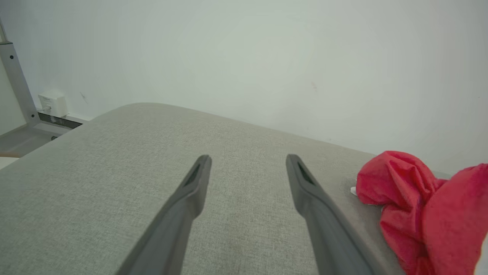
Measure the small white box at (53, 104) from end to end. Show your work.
Real span ~ 11.0 cm
Edge pixels: (49, 91), (58, 117)
Span in the image = sqrt((58 - 49)**2 + (117 - 91)**2) = 28 px
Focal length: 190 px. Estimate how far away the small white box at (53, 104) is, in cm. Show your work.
Depth = focal length * real span / span in the image = 190 * 11.0 / 28 = 74.6 cm
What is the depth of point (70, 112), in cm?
78.9
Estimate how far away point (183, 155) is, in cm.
27.8
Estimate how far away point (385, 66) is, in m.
0.559
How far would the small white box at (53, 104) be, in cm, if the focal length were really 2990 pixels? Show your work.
Depth = focal length * real span / span in the image = 2990 * 11.0 / 28 = 1174.6 cm
